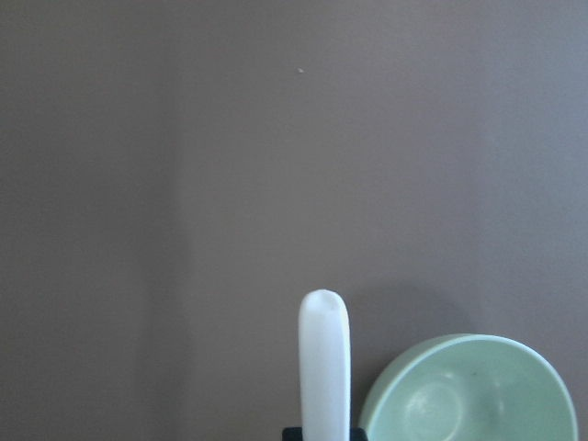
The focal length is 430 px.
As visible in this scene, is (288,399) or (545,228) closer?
(288,399)

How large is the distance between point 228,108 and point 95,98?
0.083 m

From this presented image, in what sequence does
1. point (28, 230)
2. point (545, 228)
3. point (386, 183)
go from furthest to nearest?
point (545, 228), point (386, 183), point (28, 230)

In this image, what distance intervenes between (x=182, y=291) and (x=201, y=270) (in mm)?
18

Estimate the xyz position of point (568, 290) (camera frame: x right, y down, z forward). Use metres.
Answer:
(0.207, 0.051, 0.323)

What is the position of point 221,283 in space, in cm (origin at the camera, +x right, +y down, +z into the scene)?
(-4.7, 4.0, 28.0)

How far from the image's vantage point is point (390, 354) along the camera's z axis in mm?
298

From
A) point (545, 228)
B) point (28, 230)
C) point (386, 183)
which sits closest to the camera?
point (28, 230)

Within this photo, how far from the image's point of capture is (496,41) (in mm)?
318

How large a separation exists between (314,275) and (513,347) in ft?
0.431

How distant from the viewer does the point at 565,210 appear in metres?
0.324

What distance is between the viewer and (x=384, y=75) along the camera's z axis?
0.992ft

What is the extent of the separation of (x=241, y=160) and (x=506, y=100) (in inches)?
7.98

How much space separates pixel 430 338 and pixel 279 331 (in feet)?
0.355

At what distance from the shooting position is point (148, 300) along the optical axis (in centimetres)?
27.2

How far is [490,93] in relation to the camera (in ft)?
1.036

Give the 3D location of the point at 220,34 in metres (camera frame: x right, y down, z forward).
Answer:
(-0.049, -0.125, 0.283)

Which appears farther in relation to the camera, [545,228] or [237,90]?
[545,228]

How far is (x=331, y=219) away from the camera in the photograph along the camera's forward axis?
0.962 feet

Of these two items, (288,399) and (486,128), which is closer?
(288,399)

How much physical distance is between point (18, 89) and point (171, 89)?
0.092 meters

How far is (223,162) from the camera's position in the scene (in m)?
0.282

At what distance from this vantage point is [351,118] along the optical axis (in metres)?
0.297
